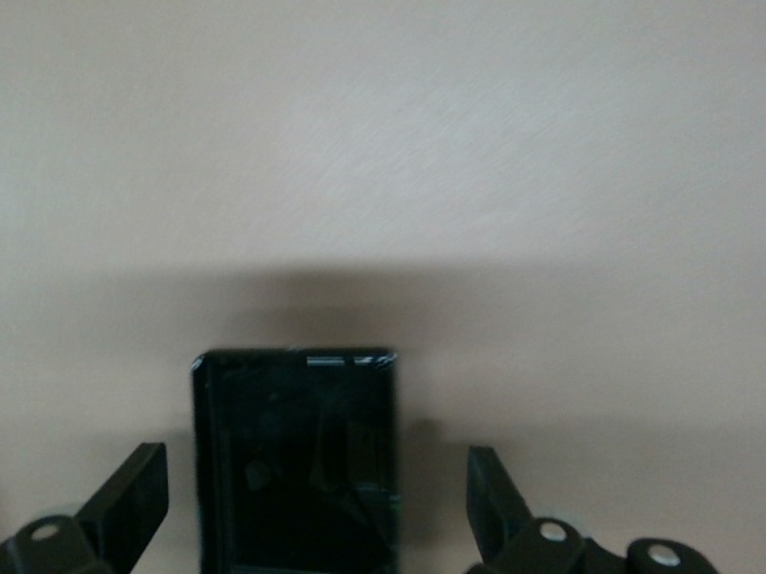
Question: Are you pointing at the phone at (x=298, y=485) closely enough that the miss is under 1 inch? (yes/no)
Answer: yes

